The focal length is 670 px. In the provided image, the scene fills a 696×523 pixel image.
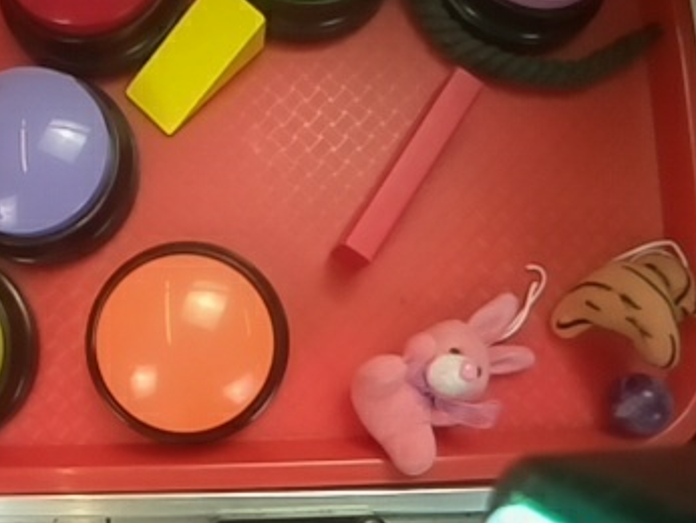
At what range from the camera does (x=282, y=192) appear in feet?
1.002

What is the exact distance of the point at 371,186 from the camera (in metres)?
0.312

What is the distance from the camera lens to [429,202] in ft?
1.034

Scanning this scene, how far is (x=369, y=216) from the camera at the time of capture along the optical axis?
293mm

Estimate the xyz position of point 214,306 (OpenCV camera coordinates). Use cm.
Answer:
(-5.3, 1.8, 26.4)

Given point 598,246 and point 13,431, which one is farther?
point 598,246

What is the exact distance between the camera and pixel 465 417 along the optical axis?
0.918 ft

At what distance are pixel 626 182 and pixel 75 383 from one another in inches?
10.67

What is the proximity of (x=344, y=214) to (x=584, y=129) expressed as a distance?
4.79 inches

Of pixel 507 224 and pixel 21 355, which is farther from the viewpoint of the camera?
pixel 507 224

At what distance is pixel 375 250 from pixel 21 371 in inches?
6.28

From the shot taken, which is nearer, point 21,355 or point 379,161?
point 21,355

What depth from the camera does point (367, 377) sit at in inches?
10.82

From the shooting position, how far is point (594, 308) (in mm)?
295

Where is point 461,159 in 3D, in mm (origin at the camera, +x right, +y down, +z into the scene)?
(52, -47, 321)

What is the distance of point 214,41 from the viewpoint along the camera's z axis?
297mm

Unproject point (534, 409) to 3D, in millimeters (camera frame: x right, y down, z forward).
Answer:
(84, 66, 309)

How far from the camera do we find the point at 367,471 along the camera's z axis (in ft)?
0.926

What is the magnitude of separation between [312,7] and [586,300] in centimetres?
17.5

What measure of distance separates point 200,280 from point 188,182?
5.7 centimetres

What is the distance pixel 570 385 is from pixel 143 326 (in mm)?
193
